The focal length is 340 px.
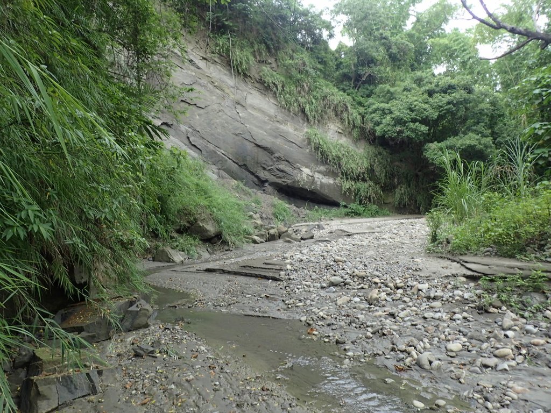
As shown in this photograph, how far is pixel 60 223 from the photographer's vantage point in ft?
7.43

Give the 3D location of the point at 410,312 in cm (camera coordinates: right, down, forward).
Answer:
(140, 110, 347)

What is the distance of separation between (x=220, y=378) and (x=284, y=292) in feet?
7.66

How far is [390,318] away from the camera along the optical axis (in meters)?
3.43

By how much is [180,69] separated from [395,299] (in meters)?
12.3

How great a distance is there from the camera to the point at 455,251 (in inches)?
187

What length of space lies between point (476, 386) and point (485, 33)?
1841 cm

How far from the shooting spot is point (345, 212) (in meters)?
14.9

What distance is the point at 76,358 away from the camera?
79.1 inches

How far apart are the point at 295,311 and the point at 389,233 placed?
493cm

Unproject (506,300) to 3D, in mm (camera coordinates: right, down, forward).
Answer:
(2261, 918, 3277)

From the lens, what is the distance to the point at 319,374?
102 inches

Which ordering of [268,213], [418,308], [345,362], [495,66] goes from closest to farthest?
[345,362]
[418,308]
[268,213]
[495,66]

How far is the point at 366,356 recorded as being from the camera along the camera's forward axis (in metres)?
2.83

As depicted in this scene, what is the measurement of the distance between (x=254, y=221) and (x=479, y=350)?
27.4 feet

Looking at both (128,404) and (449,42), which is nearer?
(128,404)

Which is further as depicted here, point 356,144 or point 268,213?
point 356,144

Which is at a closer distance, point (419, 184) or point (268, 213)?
point (268, 213)

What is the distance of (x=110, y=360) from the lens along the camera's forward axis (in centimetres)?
270

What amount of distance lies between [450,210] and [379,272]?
2.28 meters

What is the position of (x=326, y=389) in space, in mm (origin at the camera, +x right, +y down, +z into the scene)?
(366, 1304, 2385)

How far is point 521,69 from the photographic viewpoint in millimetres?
13336

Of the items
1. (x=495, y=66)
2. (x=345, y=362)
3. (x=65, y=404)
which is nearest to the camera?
(x=65, y=404)
